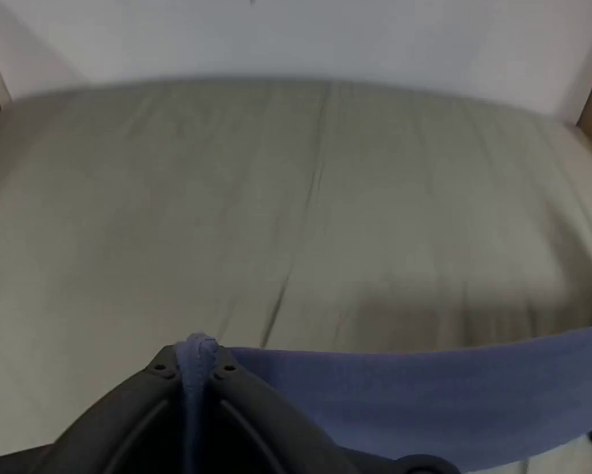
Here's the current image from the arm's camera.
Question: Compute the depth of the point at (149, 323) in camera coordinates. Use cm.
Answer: 23.8

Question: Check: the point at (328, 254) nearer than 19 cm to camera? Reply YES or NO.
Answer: NO.

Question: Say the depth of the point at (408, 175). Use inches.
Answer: 15.3

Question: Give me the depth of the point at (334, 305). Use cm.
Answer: 27.2

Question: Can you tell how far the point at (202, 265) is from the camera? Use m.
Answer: 0.279

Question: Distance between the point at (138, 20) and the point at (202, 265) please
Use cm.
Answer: 49.5

